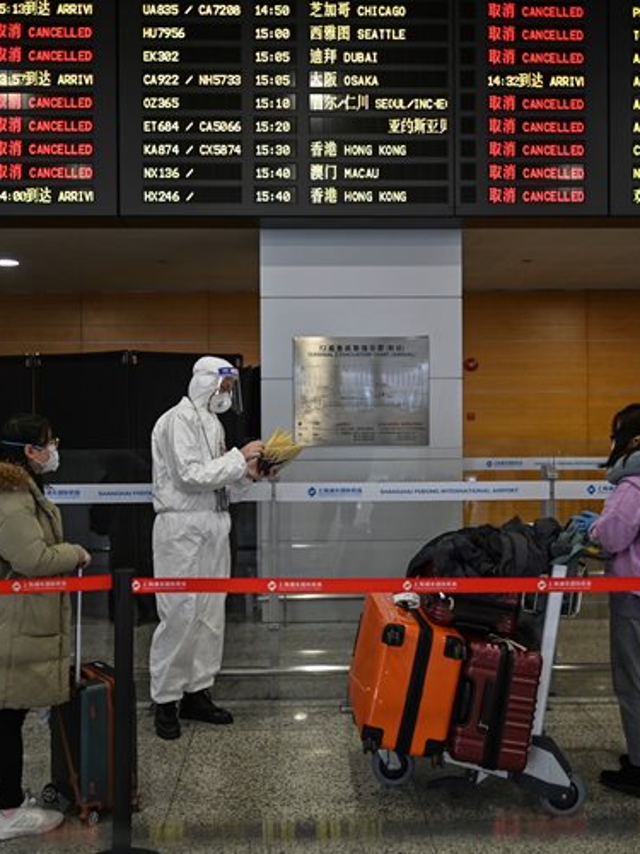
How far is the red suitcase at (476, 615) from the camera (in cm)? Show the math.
Edges: (419, 606), (520, 608)
Actual size ≈ 36.2 cm
Size in the image = sqrt((520 - 419)^2 + (608 - 606)^2) = 101 px
Focal length ≈ 970 px
Depth = focal length * actual size / size in the image = 970 * 36.2 / 101 = 347.7 cm
